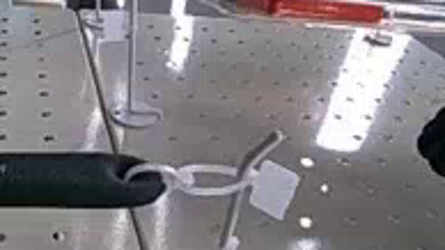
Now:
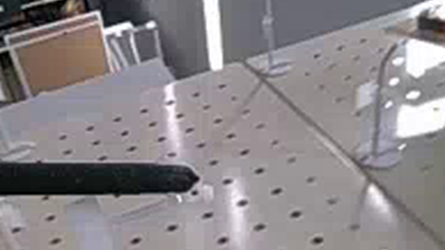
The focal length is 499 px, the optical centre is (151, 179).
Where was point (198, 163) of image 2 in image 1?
out of view
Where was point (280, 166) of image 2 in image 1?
[28, 95]
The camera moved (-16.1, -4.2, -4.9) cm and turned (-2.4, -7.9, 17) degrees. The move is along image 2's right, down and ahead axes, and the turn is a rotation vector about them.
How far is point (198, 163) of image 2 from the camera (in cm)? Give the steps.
In image 1: out of view, so can't triangulate
Estimated depth ≈ 43.2 cm
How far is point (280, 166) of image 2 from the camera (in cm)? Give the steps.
In image 1: (28, 95)
Lens distortion: small
With the camera's turn undone = (28, 95) rotated by (2.4, 7.9, -17) degrees = (76, 105)
Parallax in x = 76 - 280 = -204 px
Pixels from centre = 76 - 151 = -75 px
Depth = (focal length * move right - pixels from centre * move ahead) / parallax = (499 * (-16.1) - (-75) * (-4.9)) / (-204) = (-8033.9 - 367.5) / (-204) = -8401.4 / (-204) = 41.2 cm
